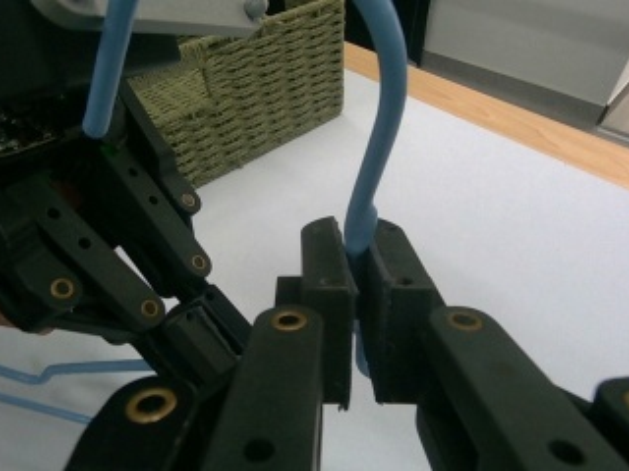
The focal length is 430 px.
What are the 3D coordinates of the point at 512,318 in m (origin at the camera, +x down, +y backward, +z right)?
(0.055, -0.282, 0.130)

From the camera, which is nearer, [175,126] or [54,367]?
[54,367]

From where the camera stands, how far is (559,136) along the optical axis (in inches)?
18.11

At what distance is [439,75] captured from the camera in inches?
69.50

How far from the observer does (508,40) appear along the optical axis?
1.63 meters

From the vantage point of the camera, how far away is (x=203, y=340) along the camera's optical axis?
0.13 meters

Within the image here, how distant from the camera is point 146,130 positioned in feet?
0.48

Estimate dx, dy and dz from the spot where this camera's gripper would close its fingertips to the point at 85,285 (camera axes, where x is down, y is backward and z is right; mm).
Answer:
(8, -7, -72)

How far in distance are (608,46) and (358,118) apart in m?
1.48

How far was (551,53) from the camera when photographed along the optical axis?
156.6 centimetres

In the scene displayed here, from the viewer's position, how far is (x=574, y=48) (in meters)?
1.51

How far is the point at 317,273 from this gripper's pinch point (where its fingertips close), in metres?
0.03

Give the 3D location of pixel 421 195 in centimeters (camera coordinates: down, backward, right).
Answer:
(-3.4, -36.8, 9.2)

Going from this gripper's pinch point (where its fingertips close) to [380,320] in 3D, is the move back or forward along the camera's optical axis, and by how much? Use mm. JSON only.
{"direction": "back", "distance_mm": 31}

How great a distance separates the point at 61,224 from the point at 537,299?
0.29 m

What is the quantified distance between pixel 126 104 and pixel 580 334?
28.8 centimetres

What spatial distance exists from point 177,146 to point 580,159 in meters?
0.39

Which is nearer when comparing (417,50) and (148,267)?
(148,267)

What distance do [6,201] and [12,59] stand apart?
3.4cm

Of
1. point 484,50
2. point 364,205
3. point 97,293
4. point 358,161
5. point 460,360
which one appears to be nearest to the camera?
point 460,360

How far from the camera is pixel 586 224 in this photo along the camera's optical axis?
33.9cm

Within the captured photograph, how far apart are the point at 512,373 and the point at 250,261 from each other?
0.894 ft

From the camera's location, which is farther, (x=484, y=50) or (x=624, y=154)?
(x=484, y=50)

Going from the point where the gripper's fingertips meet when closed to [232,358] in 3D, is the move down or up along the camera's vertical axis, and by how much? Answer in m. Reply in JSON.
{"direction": "down", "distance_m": 0.033}

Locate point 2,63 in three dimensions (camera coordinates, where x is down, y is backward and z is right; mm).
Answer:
(-40, -97, -72)

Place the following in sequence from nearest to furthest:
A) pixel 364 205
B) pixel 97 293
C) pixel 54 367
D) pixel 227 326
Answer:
pixel 364 205
pixel 97 293
pixel 227 326
pixel 54 367

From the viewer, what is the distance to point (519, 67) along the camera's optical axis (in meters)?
1.66
